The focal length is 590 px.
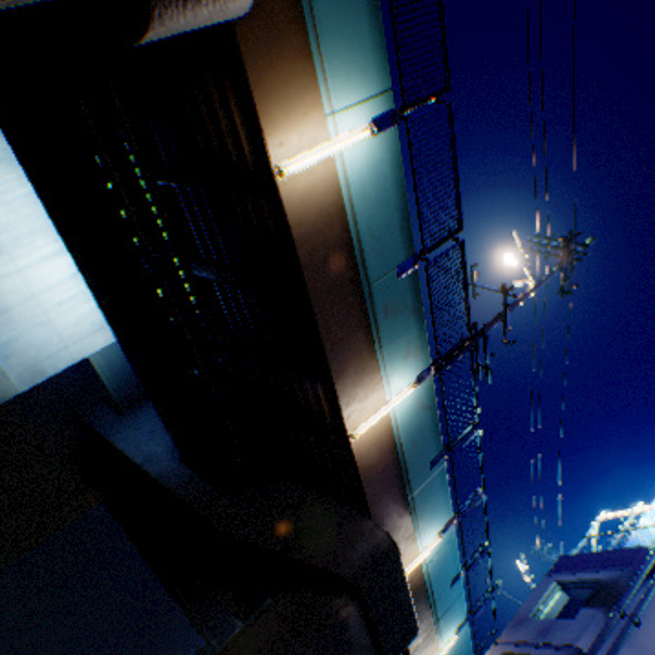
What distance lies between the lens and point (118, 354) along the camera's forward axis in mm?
17507

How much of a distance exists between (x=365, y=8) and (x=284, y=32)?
1.47 meters

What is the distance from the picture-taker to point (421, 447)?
1301cm

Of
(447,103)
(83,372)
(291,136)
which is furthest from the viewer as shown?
(83,372)

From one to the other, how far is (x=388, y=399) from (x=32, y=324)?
9.55 meters

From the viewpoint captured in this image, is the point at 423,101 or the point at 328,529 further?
the point at 328,529

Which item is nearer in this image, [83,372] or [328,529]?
[328,529]

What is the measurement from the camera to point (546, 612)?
16.8 meters

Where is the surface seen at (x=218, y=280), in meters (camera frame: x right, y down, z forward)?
(-1.93, -0.78, 11.50)

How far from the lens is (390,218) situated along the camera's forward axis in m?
10.4

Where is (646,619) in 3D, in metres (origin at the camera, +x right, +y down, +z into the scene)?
(8.44, 7.68, 13.60)

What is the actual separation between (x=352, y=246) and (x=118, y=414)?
11.1 m

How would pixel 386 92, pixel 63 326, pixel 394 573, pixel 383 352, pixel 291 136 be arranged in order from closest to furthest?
pixel 291 136 → pixel 386 92 → pixel 383 352 → pixel 394 573 → pixel 63 326

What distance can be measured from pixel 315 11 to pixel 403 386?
658 centimetres

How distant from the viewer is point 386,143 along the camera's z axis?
996 cm

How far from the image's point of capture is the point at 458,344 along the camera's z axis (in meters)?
13.0

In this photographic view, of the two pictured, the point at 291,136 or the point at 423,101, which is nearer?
the point at 291,136

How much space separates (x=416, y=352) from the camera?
470 inches

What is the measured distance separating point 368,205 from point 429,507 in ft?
25.6

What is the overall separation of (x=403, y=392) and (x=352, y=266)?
3.15 meters

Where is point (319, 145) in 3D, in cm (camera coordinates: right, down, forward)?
(-4, -258, 912)

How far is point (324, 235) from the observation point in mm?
9598

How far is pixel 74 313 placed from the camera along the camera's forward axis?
16454 millimetres
